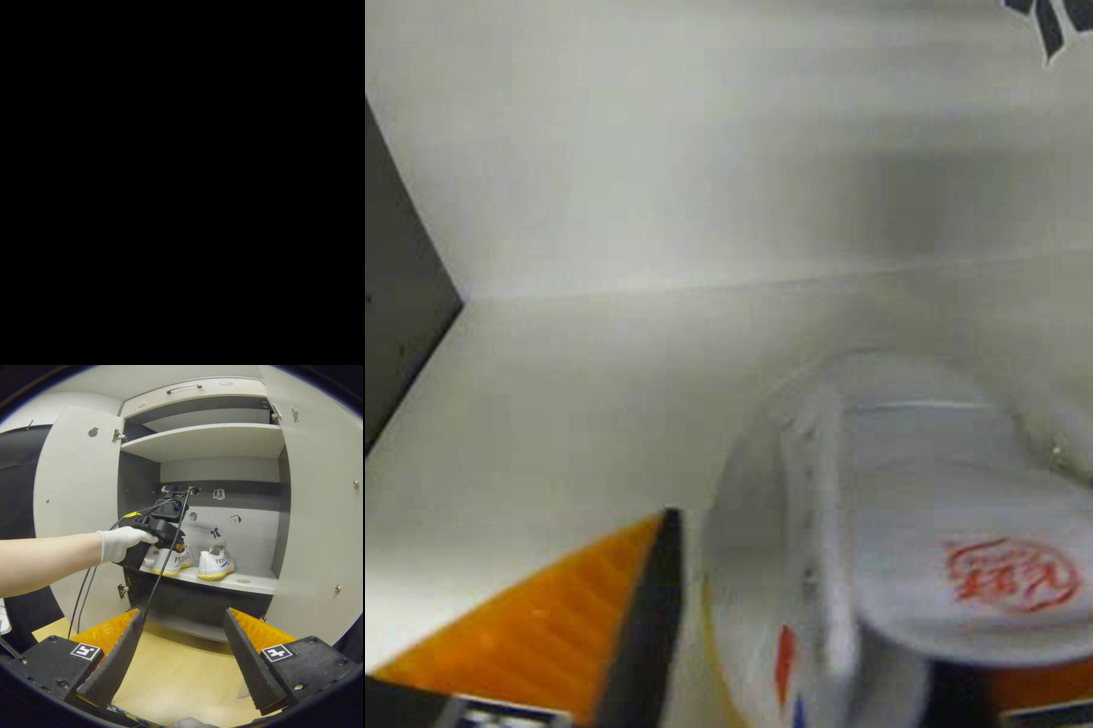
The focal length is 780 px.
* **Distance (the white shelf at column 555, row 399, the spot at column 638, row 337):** 1.9 inches
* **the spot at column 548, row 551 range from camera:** 8.6 inches
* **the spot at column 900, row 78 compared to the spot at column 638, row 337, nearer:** the spot at column 900, row 78
